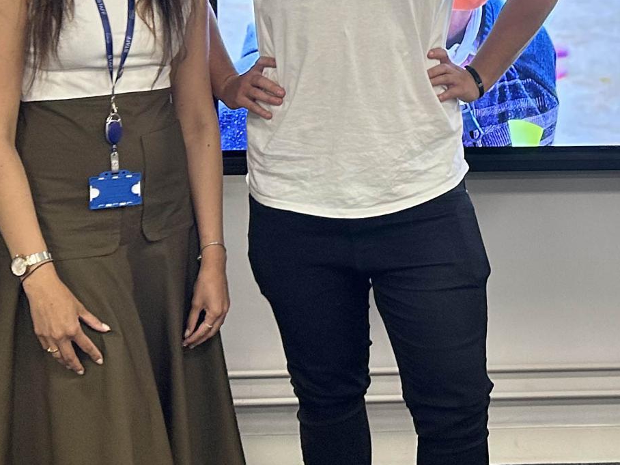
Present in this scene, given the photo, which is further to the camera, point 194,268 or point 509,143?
point 509,143

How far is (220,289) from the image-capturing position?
180cm

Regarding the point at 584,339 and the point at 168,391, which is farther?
the point at 584,339

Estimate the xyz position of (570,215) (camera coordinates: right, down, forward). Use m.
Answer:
(0.69, -0.04, 2.78)

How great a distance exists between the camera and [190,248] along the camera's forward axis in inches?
72.1

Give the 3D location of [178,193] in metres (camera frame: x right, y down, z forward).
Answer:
(-0.22, -0.07, 1.78)

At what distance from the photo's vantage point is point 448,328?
183 centimetres

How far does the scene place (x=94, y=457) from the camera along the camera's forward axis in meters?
1.68

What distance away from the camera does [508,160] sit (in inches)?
104

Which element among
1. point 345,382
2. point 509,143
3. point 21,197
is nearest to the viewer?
point 21,197

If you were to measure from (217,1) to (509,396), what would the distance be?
129cm

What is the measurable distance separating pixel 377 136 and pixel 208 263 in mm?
354

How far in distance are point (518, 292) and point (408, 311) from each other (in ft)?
3.49

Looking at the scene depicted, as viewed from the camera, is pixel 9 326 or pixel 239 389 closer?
pixel 9 326

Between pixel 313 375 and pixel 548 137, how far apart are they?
3.45 ft

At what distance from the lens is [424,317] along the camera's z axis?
183 centimetres

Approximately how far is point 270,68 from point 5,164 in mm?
484

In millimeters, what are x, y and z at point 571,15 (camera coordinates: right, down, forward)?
(656, -544, 2597)

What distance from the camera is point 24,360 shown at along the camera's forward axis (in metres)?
1.71

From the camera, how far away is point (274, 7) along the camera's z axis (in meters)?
1.80

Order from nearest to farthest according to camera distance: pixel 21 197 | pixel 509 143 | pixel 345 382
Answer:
1. pixel 21 197
2. pixel 345 382
3. pixel 509 143

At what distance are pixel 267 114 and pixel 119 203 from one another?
1.03 ft

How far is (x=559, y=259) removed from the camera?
110 inches
